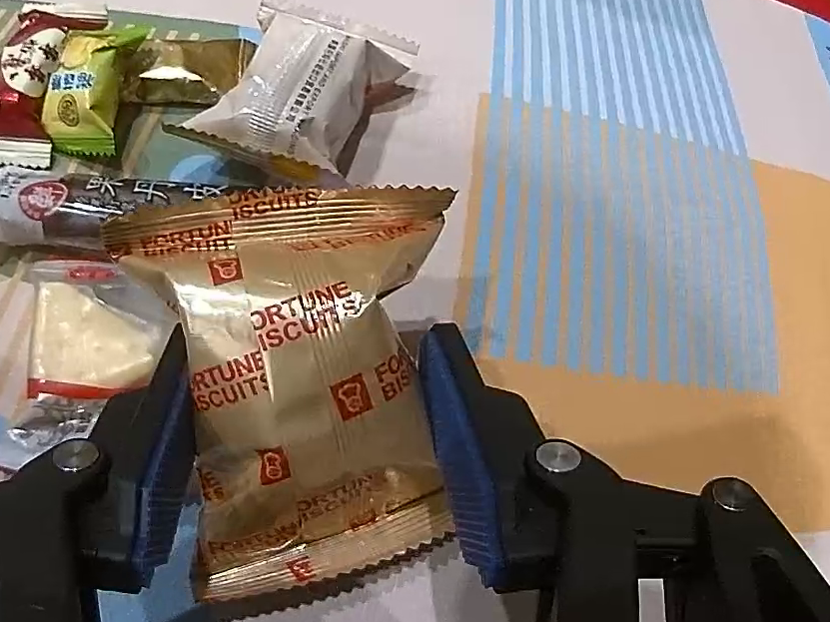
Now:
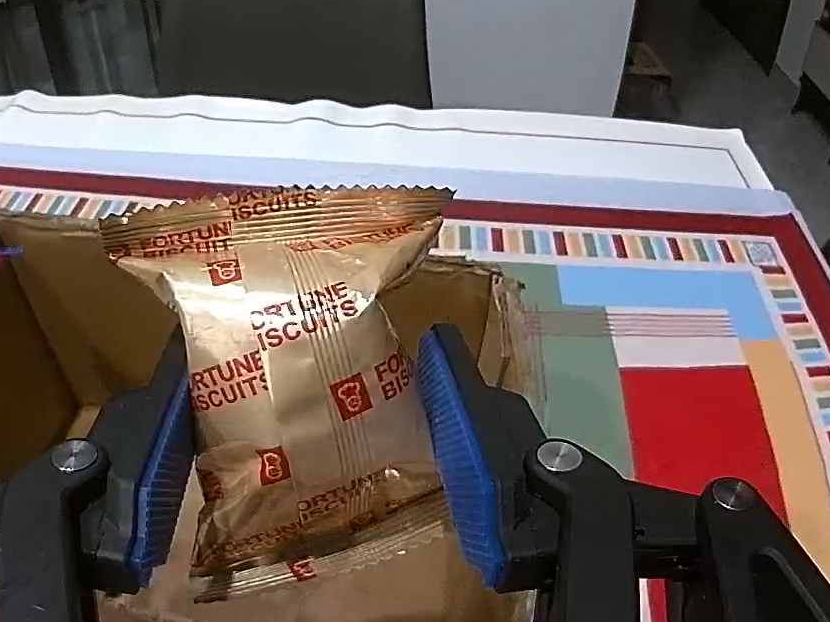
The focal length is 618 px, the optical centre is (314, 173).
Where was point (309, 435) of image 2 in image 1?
moved
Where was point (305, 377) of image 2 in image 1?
moved
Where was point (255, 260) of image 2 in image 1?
moved
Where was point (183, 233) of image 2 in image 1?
moved
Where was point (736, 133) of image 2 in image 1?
out of view
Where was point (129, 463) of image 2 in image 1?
on the gripper
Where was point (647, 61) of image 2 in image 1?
out of view
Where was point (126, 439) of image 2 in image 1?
on the gripper
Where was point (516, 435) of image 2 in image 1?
on the gripper
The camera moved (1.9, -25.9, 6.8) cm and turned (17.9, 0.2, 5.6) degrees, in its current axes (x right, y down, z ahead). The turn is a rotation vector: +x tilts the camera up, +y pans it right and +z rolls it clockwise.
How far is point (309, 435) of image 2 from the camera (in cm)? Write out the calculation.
In image 1: it moved, so can't triangulate
Depth by eye ≈ 9.0 cm
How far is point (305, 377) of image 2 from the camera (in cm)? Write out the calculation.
In image 1: it moved, so can't triangulate
Depth by eye ≈ 9.2 cm
